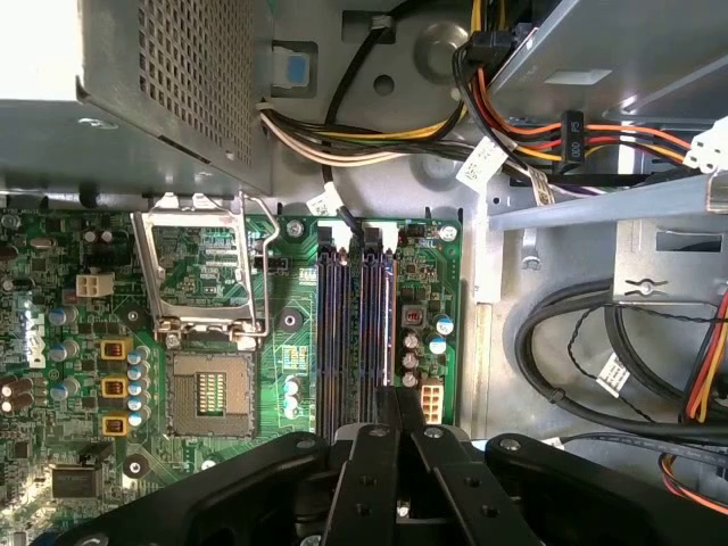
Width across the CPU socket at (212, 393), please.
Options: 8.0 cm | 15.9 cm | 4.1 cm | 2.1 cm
4.1 cm

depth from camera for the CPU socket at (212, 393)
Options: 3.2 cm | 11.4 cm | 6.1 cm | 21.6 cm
21.6 cm

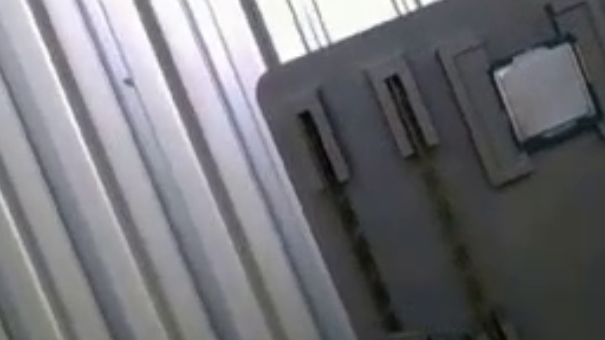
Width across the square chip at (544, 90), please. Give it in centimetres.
3.3 cm.

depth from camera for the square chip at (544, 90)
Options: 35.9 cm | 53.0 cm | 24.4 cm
35.9 cm

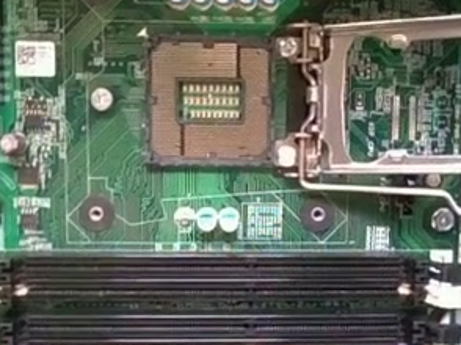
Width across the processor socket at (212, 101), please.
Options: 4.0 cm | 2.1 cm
4.0 cm

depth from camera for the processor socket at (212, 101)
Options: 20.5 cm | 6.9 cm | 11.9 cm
20.5 cm

